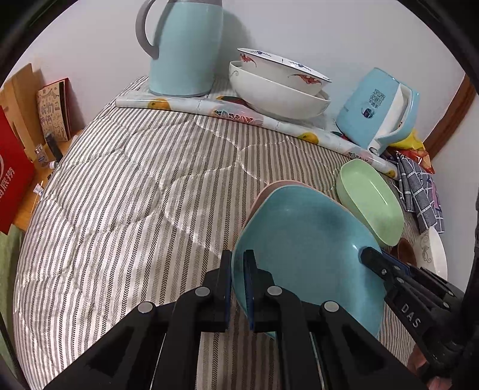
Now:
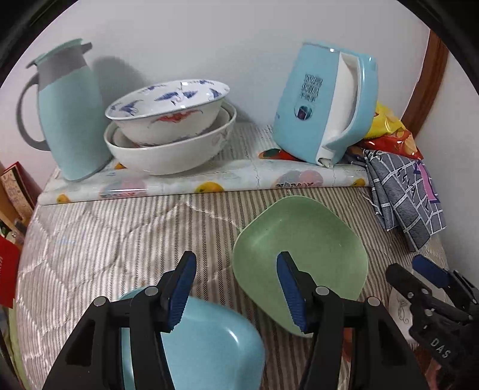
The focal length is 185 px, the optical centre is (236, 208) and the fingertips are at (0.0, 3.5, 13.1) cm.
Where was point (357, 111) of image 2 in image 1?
[404, 123]
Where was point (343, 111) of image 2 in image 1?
[393, 120]
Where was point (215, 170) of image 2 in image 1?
[310, 128]
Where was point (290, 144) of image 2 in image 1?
[352, 131]
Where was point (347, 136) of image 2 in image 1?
[392, 137]
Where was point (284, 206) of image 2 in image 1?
[357, 165]
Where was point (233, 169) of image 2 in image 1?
[322, 132]
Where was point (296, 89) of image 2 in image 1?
[365, 96]
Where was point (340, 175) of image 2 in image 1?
[382, 163]
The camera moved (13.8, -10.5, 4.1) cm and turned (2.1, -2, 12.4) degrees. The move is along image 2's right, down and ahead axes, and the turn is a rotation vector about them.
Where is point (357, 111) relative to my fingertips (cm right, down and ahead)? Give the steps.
Match in image 1: (404, 123)
Lens distortion: too large to triangulate
Depth ≈ 15.7 cm
Right of the camera ≈ 14.1 cm
Down from the camera ≈ -11.2 cm
Offset = (right, down, depth) - fingertips = (14.1, -11.2, 15.7) - (0.0, 3.5, 13.1) = (14.1, -14.7, 2.6) cm
Between the fingers? no
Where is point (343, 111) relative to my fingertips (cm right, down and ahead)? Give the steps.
Match in image 1: (393, 120)
Lens distortion: too large to triangulate
Depth ≈ 19.5 cm
Right of the camera ≈ 14.6 cm
Down from the camera ≈ -13.3 cm
Offset = (right, down, depth) - fingertips = (14.6, -13.3, 19.5) - (0.0, 3.5, 13.1) = (14.6, -16.8, 6.4) cm
Between the fingers? no
